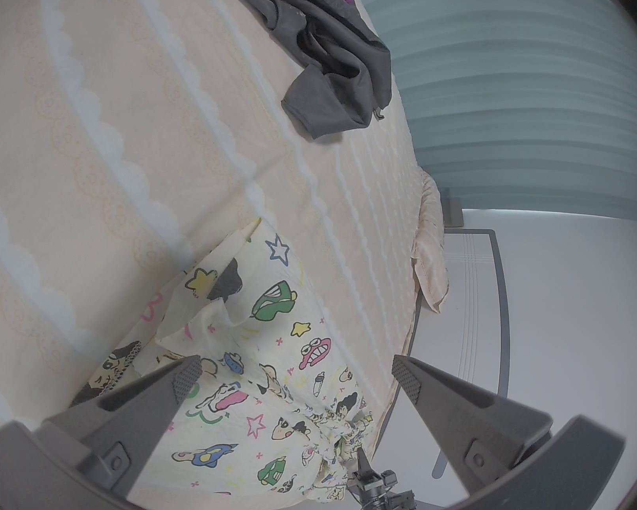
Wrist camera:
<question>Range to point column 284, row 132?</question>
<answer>18.5 cm</answer>
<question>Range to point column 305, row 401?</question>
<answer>20.9 cm</answer>
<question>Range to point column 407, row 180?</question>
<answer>71.4 cm</answer>
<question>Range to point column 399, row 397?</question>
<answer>67.3 cm</answer>
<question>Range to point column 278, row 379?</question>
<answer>17.9 cm</answer>
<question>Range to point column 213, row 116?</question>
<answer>12.2 cm</answer>
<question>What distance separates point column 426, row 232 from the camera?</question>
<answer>76.7 cm</answer>
